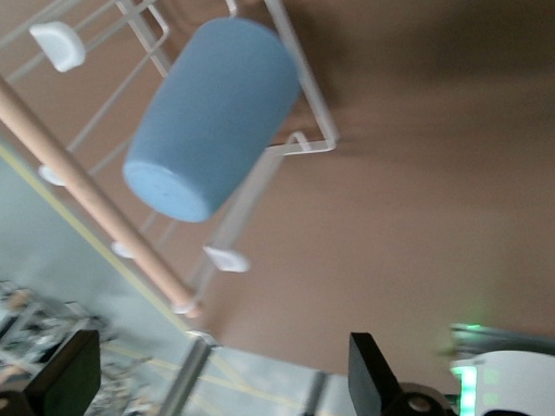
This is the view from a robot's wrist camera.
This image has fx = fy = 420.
Q1. In the wrist view, how should the gripper be shifted to sit in line with the small light-blue plastic tumbler at pixel (211, 120)? Give it in cm. Return JSON. Count right and up as positive.
A1. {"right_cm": -1.1, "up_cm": 8.8}

Q2. What tool-frame translation puts the tip on the pale wooden dowel at pixel (43, 143)? Give it in cm. Return JSON. Count right and up and forward as positive.
A2. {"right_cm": -9.5, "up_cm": 7.6, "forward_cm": 5.3}

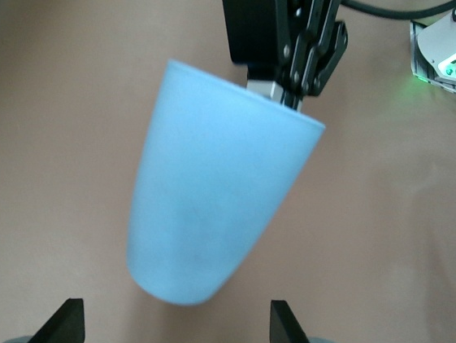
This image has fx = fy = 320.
Q3. In the wrist view, how should the gripper be shifted to sit in line with the cup at pixel (213, 207)? Give it in cm. Return JSON. Count right and up as positive.
A3. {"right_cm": 1.9, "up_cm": 4.9}

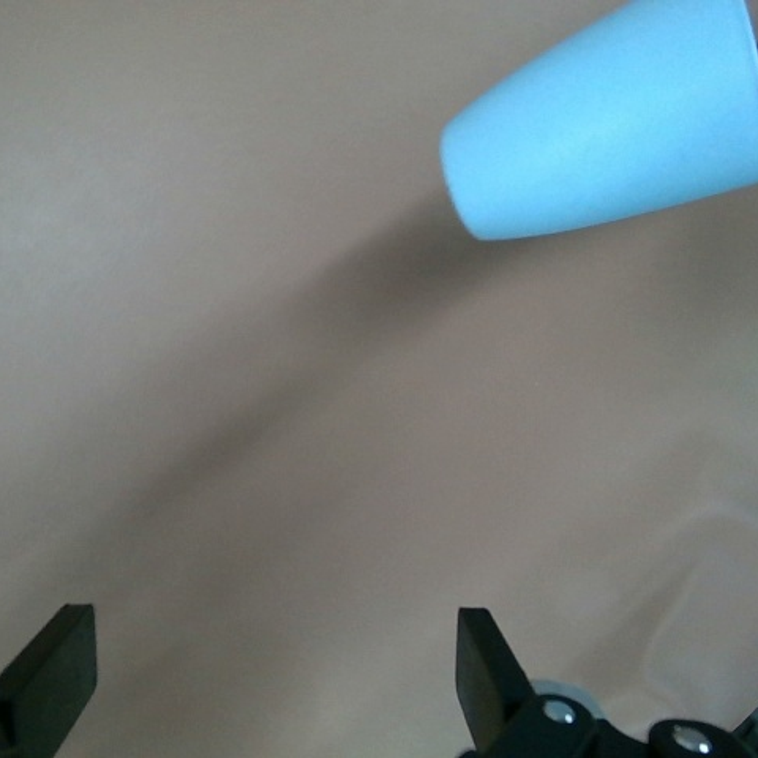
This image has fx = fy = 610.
Q4. In the wrist view, how should the gripper be shifted to sit in line with the cup at pixel (622, 119)? Give it in cm. Return JSON. Positive means right and up.
A4. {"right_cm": 13.3, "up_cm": 16.2}

